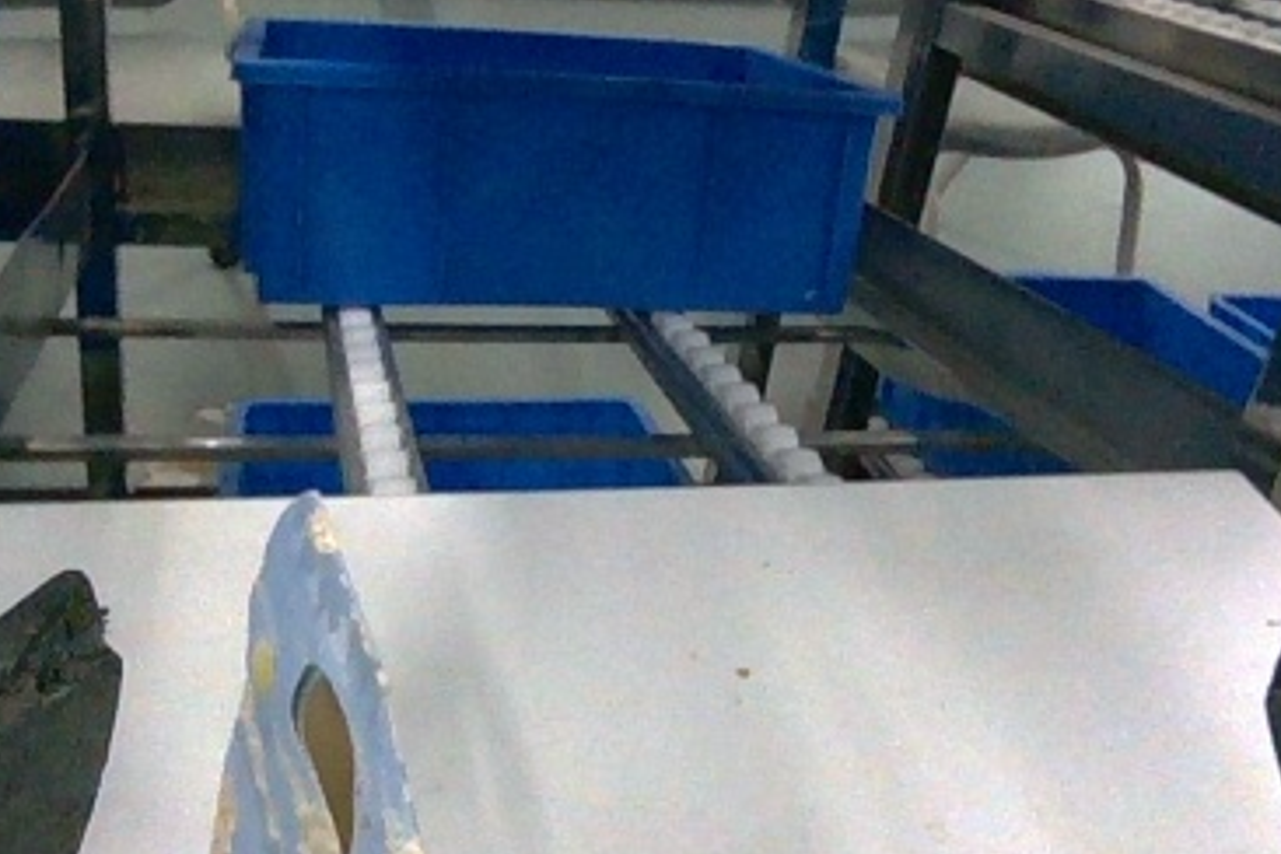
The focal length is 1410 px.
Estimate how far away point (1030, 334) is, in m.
0.963
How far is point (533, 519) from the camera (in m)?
0.574
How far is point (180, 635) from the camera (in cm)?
49.4
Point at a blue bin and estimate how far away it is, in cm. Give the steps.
Pixel: (369, 187)
Edge pixels: (244, 161), (867, 172)
Size in the image = sqrt((867 - 244)^2 + (172 - 161)^2) = 623 px
Real size: about 44.9 cm
Distance from the camera = focal length * real size / size in the image = 1410 * 44.9 / 623 = 101.6 cm
